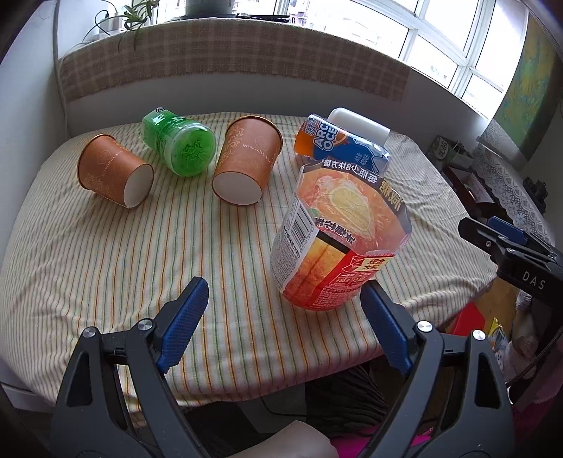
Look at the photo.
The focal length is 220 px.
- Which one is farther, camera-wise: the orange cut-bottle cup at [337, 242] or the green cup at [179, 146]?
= green cup
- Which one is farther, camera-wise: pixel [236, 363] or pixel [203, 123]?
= pixel [203, 123]
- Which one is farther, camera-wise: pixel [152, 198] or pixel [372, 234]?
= pixel [152, 198]
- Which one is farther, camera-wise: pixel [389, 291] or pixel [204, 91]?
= pixel [204, 91]
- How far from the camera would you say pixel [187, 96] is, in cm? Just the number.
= 38.8
